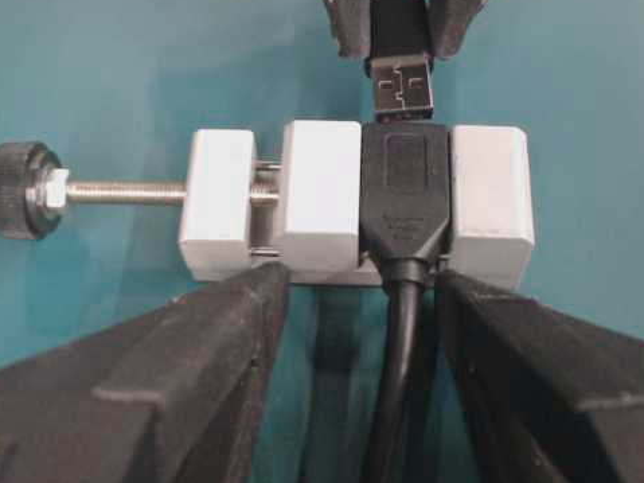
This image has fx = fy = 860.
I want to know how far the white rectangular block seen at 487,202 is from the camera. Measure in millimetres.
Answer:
146 mm
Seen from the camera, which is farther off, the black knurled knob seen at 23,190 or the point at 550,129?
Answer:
The point at 550,129
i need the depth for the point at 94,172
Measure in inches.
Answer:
7.1 in
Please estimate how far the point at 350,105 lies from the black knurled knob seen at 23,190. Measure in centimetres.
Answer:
7.2 cm
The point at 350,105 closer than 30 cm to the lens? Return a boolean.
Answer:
True
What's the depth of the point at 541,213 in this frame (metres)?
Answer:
0.175 m
